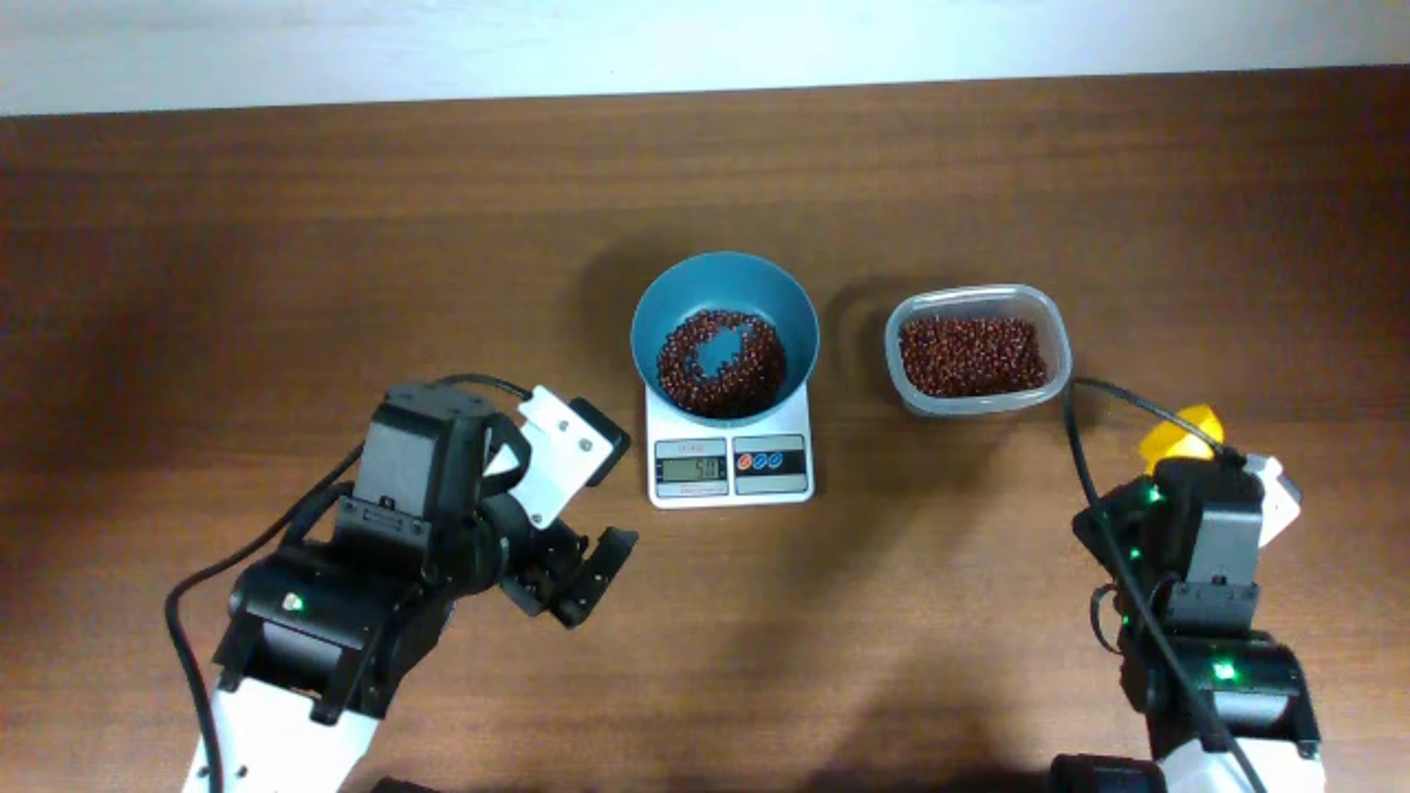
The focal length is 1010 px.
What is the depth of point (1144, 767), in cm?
70.3
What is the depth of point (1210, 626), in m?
0.579
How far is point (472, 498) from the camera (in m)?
0.539
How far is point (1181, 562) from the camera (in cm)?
57.8
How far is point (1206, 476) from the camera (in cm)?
58.9
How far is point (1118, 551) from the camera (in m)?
0.685
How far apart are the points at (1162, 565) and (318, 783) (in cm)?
47.1
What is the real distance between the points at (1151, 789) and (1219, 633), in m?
0.166
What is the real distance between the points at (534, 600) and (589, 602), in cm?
3.4
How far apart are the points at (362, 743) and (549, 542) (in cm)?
17.3
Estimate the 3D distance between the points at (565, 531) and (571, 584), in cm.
4.6
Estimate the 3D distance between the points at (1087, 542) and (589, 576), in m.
0.352
